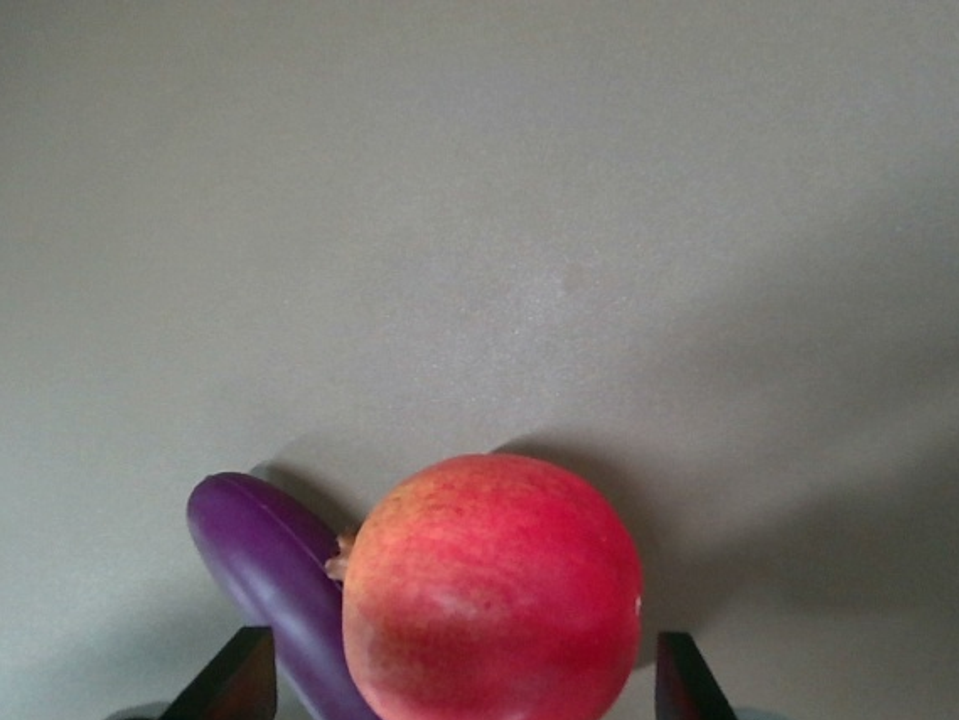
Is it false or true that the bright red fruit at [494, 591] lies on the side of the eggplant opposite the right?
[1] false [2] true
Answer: 1
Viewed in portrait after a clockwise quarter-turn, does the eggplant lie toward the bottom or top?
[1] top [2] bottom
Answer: 1
